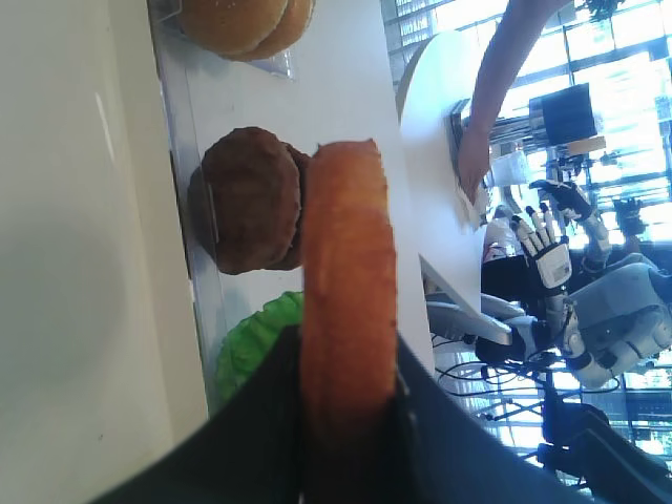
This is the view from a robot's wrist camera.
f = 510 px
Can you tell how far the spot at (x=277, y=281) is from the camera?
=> The distance between the lens and the spot at (x=277, y=281) is 417mm.
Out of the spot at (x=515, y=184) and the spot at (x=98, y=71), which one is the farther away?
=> Between the spot at (x=98, y=71) and the spot at (x=515, y=184), the one that lies farther from the camera is the spot at (x=515, y=184).
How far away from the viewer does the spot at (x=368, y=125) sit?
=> Along the camera's viewing axis, the spot at (x=368, y=125) is 617mm out.
